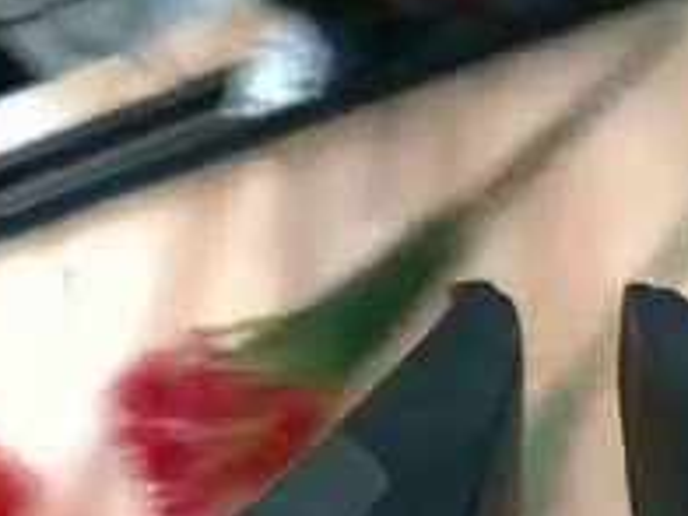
**Distance from camera: which is greater, the point at (229, 212) or the point at (307, 356)?
(A) the point at (307, 356)
(B) the point at (229, 212)**
B

**Give me the depth of the point at (261, 510).
(A) 1.2in
(B) 5.8in
(C) 12.8in
(D) 2.6in**
D

**Identify whichever of the point at (342, 226) and the point at (433, 349) lies farther from the camera.
(A) the point at (433, 349)
(B) the point at (342, 226)**
B

**Check which of the point at (658, 307) and the point at (328, 240) is farther from the camera.
(A) the point at (658, 307)
(B) the point at (328, 240)**
B

**What's the length of the vector from the point at (307, 356) to the point at (229, 212)?
(A) 1.6in
(B) 6.5in
(C) 0.8in
(D) 3.2in**
B

